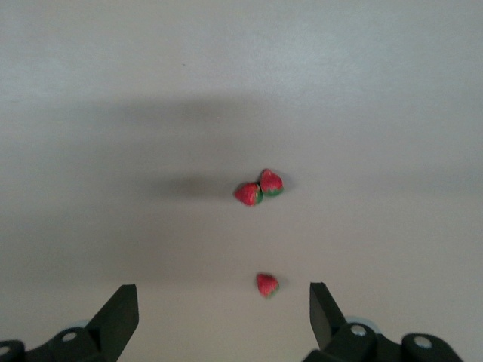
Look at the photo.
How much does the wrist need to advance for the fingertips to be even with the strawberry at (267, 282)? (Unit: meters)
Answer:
The strawberry at (267, 282): 0.267 m.
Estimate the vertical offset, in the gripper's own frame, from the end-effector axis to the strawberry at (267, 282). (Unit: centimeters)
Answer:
Move 12.5 cm down.
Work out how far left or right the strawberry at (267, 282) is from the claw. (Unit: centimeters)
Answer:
About 5.0 cm right.
